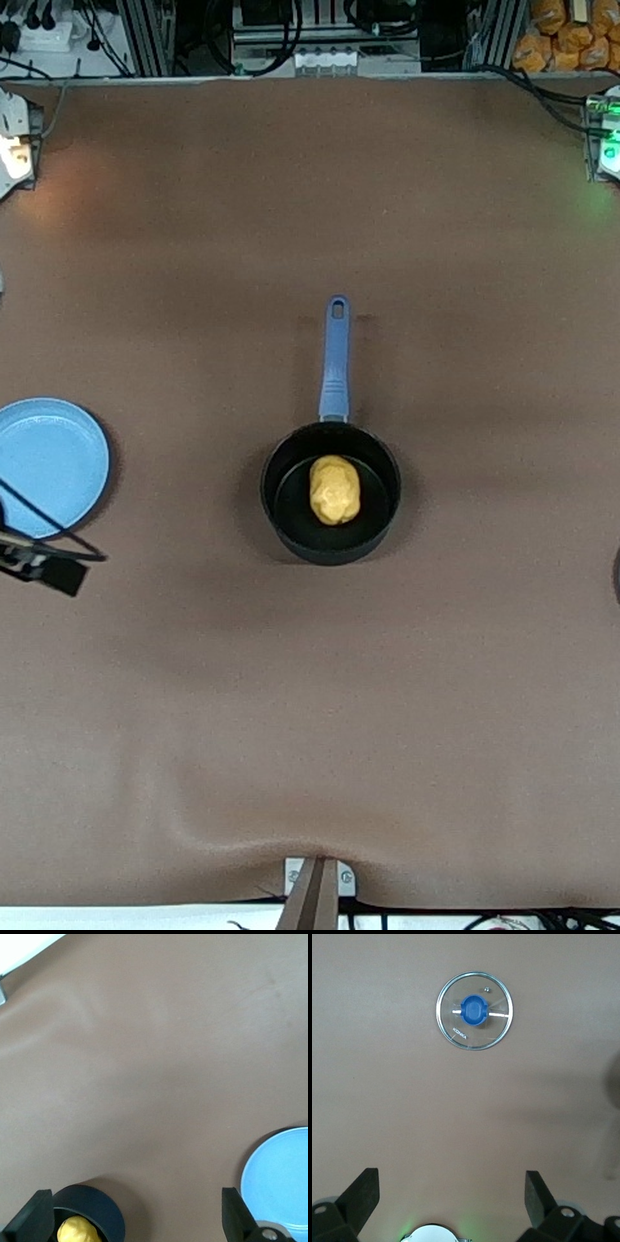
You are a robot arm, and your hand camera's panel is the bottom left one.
the pot at pixel [99, 1216] z-depth: 18.0 in.
camera range to the surface at [295, 967]: 16.3 in.
the surface at [293, 941] or the potato at pixel [79, 1240] in front: The surface at [293, 941].
the pot at pixel [99, 1216] to the potato at pixel [79, 1240] straight line: 2.9 in.
lens-to-surface at [132, 1026] distance: 18.4 in.
distance from camera to the surface at [256, 1146]: 18.1 in.
Distance (the surface at [293, 941], the surface at [132, 1026]): 10.6 in.
